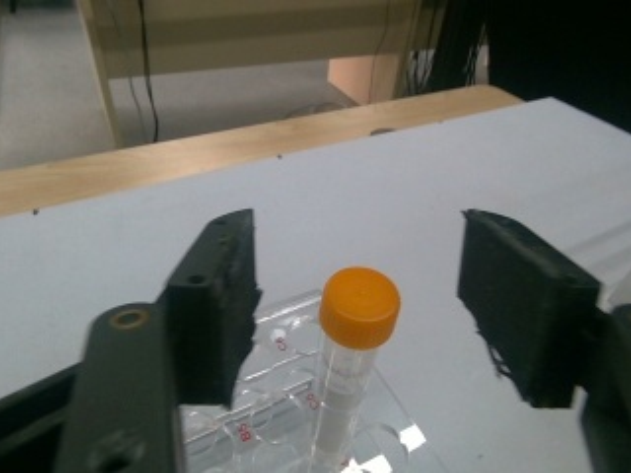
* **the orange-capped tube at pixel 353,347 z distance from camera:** 11.3 cm.
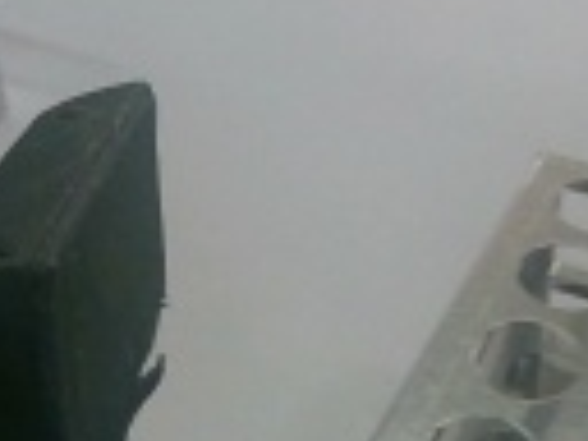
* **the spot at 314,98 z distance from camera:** 37.5 cm.
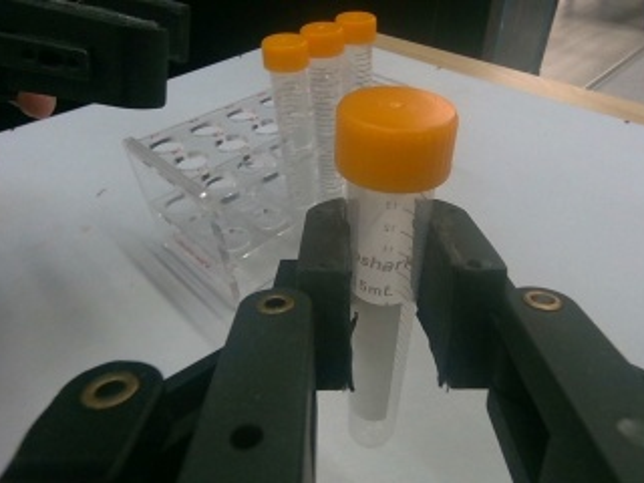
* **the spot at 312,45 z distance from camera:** 20.4 cm.
